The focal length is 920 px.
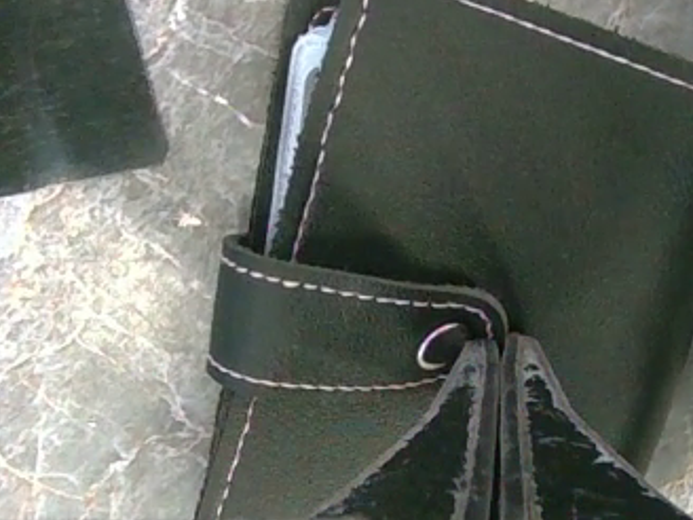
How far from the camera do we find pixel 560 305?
15.0 centimetres

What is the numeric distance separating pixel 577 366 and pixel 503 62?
0.177 feet

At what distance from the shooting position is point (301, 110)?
0.144 meters

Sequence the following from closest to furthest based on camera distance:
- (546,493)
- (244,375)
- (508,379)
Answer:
(546,493)
(508,379)
(244,375)

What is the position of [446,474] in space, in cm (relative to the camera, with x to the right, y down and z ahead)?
(1.0, 2.1, 9.0)

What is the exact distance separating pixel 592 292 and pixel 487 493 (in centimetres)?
6.9

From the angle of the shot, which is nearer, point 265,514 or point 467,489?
point 467,489

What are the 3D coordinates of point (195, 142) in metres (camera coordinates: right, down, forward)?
(-0.023, -0.019, 0.153)

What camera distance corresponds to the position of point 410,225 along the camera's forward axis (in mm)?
143

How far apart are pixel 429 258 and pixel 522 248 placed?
1.5cm

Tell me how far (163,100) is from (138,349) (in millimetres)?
42

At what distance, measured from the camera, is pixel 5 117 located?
151 mm

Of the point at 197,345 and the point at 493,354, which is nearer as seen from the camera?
the point at 493,354

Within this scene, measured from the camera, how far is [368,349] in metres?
0.143

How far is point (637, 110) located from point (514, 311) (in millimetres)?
38

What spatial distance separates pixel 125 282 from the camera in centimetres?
15.9

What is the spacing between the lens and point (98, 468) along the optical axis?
0.168 m

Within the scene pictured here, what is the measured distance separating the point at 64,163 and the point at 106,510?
0.201 feet

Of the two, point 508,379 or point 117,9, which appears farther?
point 117,9

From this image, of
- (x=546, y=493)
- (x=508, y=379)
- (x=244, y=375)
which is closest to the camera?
(x=546, y=493)

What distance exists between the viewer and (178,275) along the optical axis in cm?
15.9

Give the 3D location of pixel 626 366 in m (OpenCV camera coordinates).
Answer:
(0.049, 0.019, 0.154)

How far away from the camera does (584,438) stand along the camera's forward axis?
9.7 centimetres
